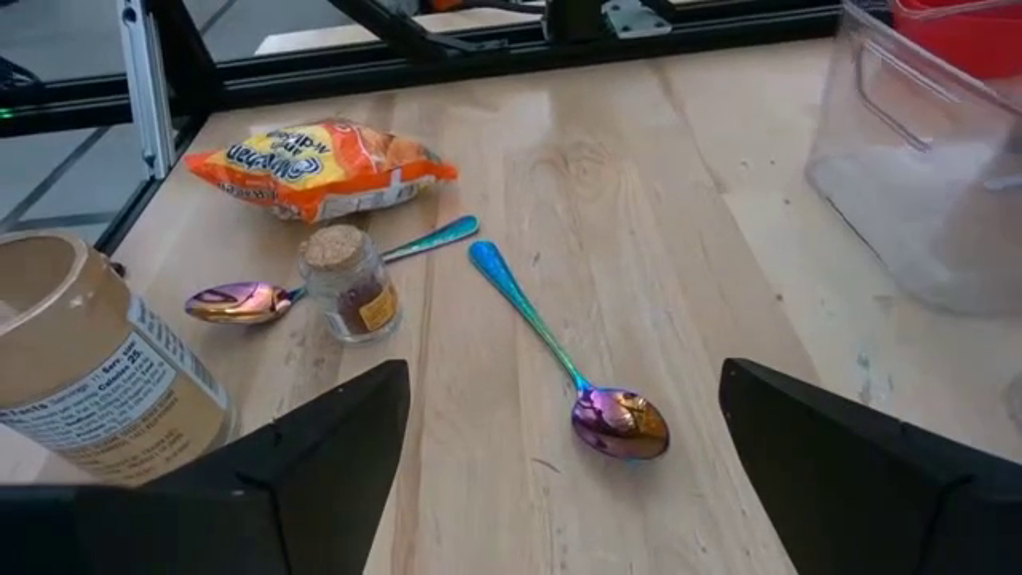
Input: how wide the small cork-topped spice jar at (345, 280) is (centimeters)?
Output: Roughly 3.6 centimeters.
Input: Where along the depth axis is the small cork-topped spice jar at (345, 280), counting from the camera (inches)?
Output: I'd estimate 9.8 inches.
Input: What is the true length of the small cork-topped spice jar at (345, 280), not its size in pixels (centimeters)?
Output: around 6.3 centimeters
